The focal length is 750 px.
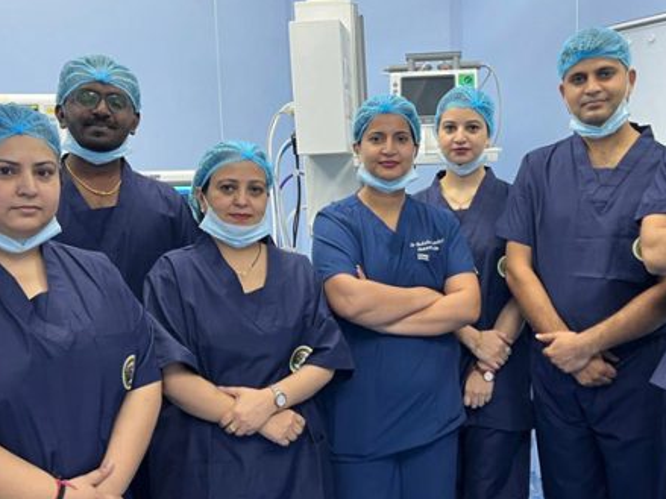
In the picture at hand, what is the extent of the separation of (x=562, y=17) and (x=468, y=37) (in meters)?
0.68

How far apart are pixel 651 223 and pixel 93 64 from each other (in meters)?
1.25

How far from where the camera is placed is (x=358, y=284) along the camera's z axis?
1.61m

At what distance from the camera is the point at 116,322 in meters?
1.33

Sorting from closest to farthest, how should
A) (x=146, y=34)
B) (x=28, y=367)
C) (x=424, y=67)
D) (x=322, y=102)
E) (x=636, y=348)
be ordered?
(x=28, y=367)
(x=636, y=348)
(x=322, y=102)
(x=424, y=67)
(x=146, y=34)

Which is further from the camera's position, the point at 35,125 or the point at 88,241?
the point at 88,241

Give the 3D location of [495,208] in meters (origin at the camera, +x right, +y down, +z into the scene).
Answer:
(0.43, -0.11, 1.97)

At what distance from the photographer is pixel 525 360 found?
1.88 meters

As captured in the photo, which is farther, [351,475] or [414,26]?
[414,26]

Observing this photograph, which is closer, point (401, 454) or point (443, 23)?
point (401, 454)

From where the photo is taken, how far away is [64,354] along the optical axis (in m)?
1.24

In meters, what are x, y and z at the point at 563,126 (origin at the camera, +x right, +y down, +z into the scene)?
(0.90, -0.48, 2.87)

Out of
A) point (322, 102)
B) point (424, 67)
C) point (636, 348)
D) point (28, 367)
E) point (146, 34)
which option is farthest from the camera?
point (146, 34)

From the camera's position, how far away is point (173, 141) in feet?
10.7

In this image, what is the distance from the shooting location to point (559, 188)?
1745mm

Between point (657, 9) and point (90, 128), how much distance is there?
1801 millimetres

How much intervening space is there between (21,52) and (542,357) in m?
2.23

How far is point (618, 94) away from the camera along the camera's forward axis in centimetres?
170

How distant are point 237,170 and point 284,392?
0.46m

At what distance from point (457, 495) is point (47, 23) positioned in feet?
7.44

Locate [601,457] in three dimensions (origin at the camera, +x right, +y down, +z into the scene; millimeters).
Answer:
(643, 499, 1733)

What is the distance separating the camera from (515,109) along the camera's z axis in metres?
3.14

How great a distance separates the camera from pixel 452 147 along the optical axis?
1969 mm
